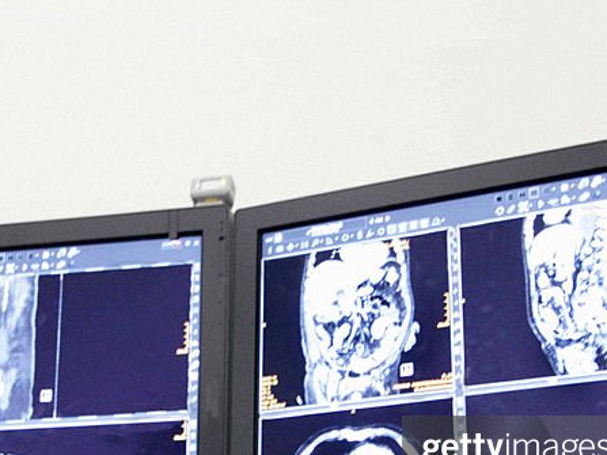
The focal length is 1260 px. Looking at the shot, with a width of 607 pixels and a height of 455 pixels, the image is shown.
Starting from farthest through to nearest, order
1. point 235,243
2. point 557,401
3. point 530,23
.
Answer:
point 530,23 → point 235,243 → point 557,401

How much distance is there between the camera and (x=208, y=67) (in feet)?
5.47

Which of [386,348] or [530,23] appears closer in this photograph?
[386,348]

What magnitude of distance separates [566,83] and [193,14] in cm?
51

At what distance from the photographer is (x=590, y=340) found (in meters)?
1.10

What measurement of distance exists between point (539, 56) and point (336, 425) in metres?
0.58

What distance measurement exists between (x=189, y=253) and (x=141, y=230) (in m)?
0.06

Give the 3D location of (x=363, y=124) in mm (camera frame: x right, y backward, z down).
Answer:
(74, -1575, -127)

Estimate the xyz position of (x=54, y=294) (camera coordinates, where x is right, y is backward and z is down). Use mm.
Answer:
(-263, -1324, 70)

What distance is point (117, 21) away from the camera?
173 centimetres

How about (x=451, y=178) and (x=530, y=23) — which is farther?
(x=530, y=23)

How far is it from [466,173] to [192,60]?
578mm

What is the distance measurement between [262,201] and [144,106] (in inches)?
9.0

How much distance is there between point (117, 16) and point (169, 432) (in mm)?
707

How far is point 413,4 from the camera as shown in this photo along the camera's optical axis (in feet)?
5.27

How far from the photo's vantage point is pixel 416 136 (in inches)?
61.0

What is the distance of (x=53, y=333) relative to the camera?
1.31m

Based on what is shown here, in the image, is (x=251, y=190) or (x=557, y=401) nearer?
(x=557, y=401)

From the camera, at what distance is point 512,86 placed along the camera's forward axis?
1525 millimetres

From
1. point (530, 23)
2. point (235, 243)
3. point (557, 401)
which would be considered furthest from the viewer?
point (530, 23)

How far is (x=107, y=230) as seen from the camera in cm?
134

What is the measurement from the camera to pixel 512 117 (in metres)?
1.51

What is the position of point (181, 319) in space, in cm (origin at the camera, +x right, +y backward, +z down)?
(-13, -129, 9)
